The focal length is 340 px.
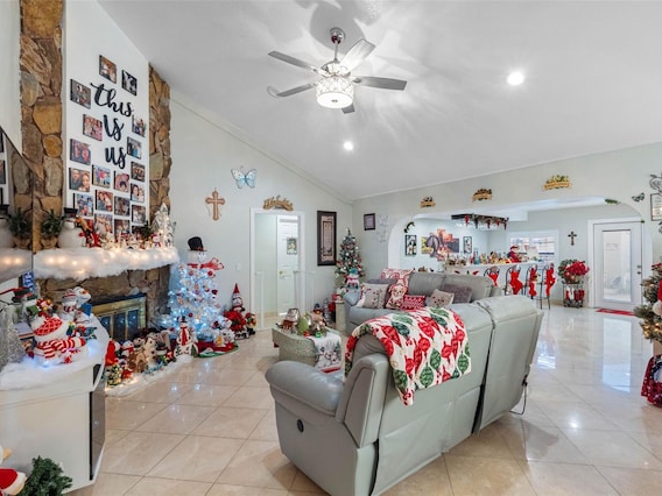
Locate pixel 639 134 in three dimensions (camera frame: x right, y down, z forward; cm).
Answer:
(338, -124, 359)

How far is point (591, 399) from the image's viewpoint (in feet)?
10.2

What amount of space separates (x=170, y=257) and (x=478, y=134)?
4.35 m

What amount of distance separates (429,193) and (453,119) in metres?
1.99

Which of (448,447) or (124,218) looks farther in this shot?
(124,218)

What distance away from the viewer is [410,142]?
4937 millimetres

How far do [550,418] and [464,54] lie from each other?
334cm

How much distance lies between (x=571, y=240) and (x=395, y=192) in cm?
496

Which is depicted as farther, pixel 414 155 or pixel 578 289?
pixel 578 289

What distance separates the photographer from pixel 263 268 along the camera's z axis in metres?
7.39

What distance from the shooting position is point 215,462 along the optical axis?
90.9 inches

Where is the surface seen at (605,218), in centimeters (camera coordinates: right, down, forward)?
(633, -69, 758)

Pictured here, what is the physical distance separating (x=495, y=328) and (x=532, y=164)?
3.46 meters

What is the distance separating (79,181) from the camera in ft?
11.5

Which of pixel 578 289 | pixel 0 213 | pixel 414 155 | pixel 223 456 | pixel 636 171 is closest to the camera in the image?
pixel 0 213

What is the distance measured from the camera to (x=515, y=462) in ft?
7.29

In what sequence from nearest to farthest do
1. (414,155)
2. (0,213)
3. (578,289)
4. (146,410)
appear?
(0,213) < (146,410) < (414,155) < (578,289)

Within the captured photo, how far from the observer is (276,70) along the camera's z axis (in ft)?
13.3

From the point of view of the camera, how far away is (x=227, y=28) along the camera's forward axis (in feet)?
11.7

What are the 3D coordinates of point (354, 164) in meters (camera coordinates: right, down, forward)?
(0.43, -1.48, 6.02)

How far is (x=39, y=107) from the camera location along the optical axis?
124 inches

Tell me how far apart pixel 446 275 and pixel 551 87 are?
2665 millimetres

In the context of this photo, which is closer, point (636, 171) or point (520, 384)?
point (520, 384)
